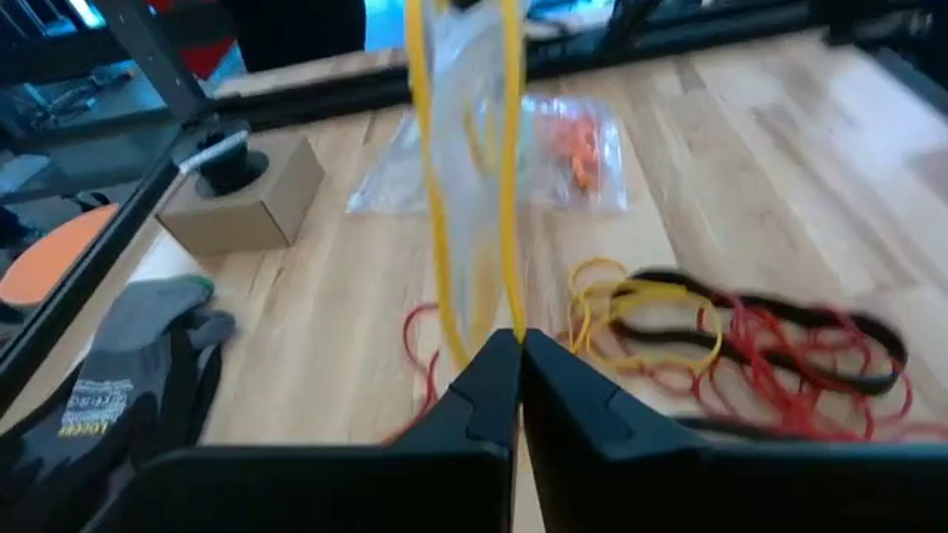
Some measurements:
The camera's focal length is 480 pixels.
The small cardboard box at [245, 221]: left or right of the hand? left
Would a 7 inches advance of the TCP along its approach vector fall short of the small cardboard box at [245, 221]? yes
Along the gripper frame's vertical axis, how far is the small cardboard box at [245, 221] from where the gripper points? down by 1.7 inches
